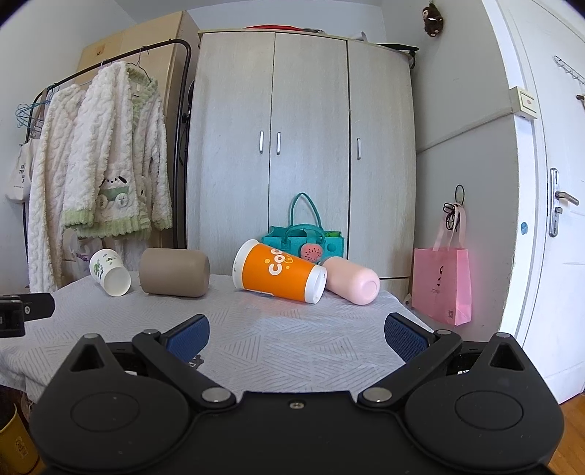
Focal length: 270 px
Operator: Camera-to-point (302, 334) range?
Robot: roughly 30.9 cm
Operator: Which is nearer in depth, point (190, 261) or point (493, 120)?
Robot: point (190, 261)
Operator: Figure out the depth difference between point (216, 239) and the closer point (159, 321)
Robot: roughly 80.4 cm
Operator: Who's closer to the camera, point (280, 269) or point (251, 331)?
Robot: point (251, 331)
